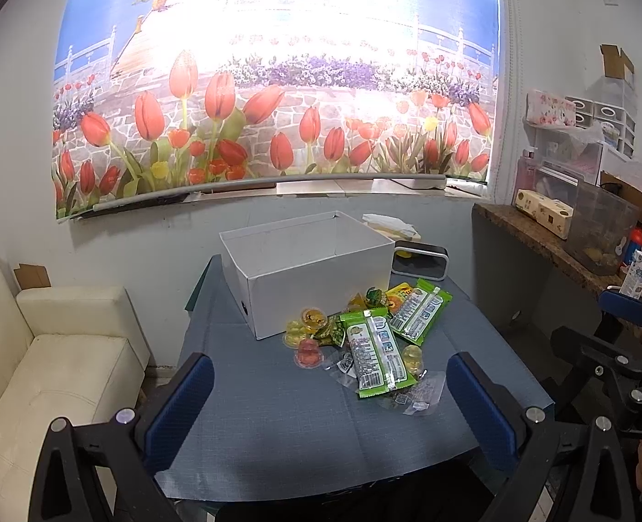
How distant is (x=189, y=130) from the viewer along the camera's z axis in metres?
0.61

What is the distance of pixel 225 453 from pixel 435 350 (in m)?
0.35

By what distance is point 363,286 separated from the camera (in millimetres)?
528

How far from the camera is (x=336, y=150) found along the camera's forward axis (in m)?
0.73

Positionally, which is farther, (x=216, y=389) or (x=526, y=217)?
(x=526, y=217)

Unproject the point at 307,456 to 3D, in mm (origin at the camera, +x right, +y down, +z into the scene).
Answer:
(-18, 228, 273)

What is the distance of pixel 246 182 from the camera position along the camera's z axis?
2.329 ft

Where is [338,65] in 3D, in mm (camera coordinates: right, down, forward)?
(39, -510, 610)

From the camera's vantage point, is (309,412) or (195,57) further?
(195,57)

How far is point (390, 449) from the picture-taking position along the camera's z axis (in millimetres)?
279

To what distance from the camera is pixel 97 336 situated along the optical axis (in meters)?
0.74

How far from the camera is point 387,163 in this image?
0.79 m

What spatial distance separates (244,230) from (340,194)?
1.099ft

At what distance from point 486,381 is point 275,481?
284mm

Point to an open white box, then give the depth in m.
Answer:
(309,272), 0.448 m

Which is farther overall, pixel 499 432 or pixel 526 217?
pixel 526 217

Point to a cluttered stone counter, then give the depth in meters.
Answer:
(567,249), 0.529 meters

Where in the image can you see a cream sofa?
(38,368)

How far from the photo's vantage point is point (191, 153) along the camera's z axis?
63.9 cm

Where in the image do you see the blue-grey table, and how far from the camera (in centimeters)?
[268, 423], 31.2 centimeters

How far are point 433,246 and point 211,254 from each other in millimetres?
623
